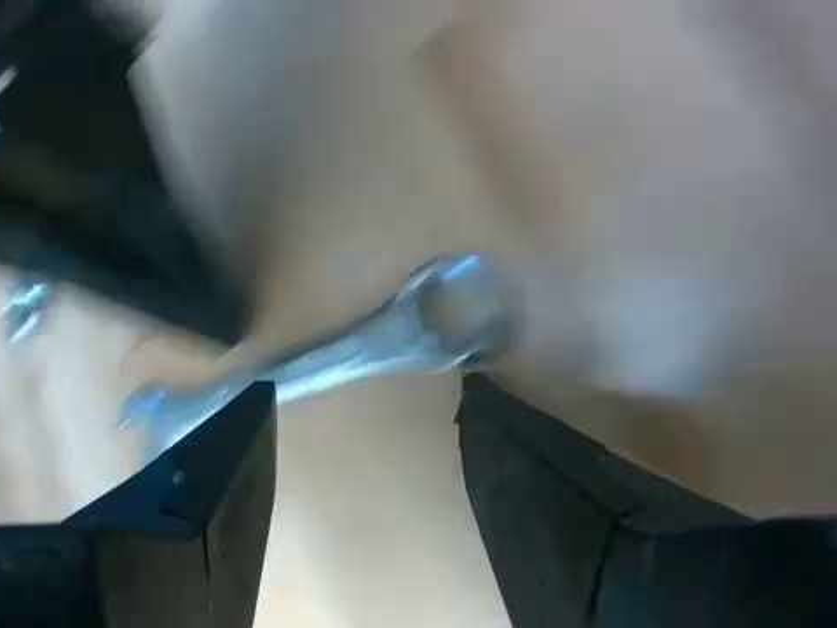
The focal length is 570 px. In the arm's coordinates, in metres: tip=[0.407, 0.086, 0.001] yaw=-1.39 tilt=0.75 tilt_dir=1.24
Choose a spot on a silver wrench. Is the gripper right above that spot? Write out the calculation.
Silver wrench: pixel (438, 328)
Where the gripper would land: (419, 399)
Offset right in the picture ≈ 0.004 m
Offset up in the picture ≈ 0.015 m
Picture right, in the arm's axes = (cos(yaw), sin(yaw)) = (cos(-1.39), sin(-1.39)) = (0.180, -0.984)
Picture up, in the arm's axes = (-sin(yaw), cos(yaw)) = (0.984, 0.180)
Move = offset right × picture right + offset up × picture up = 0.004 × (0.180, -0.984) + 0.015 × (0.984, 0.180) = (0.015, -0.001) m
Target = tip + move = (0.407, 0.086) + (0.015, -0.001) = (0.422, 0.085) m
Length of the move = √(0.015² + (-0.001)²) = 0.015 m
Lined up (within 0.02 m)? 0.015 < 0.02, so yes
